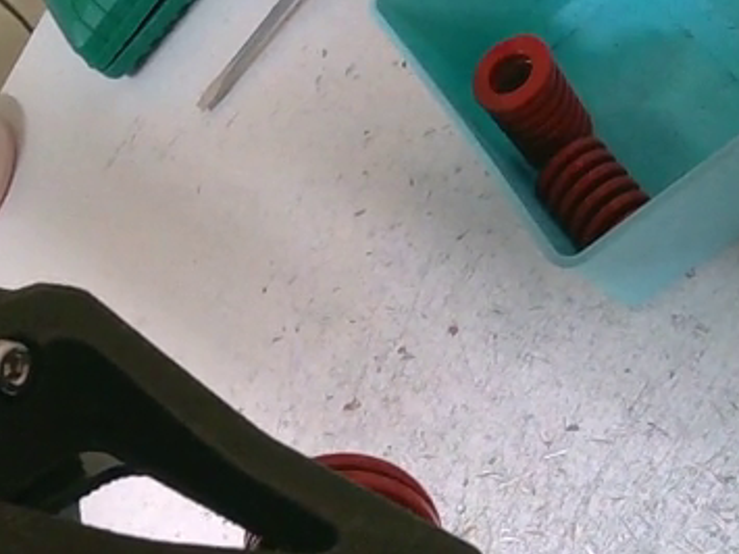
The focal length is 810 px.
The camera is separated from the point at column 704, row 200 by 9.8 inches.
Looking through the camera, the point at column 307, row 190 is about 15.7 inches away.
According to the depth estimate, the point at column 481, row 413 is 12.4 inches from the camera.
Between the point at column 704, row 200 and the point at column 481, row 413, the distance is 4.5 inches.
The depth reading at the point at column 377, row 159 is 15.1 inches.
